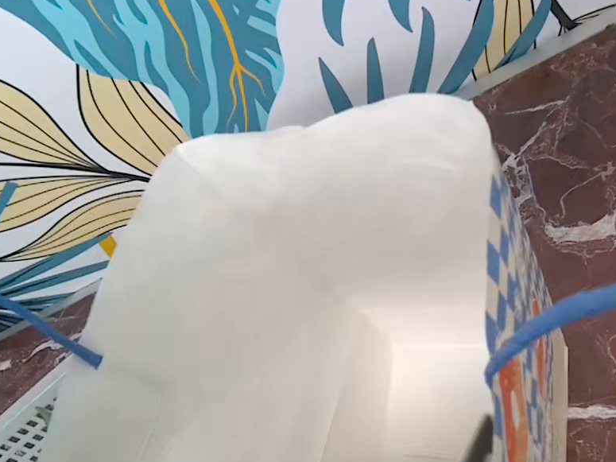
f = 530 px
> What distance separates the point at (271,339) from the point at (218,60), in cm? Round it.
30
> dist the point at (537,158) to the point at (67,285), in cm? Round it.
60
> Is it the point at (594,359) or the point at (31,93) that's closer to the camera?
point at (594,359)
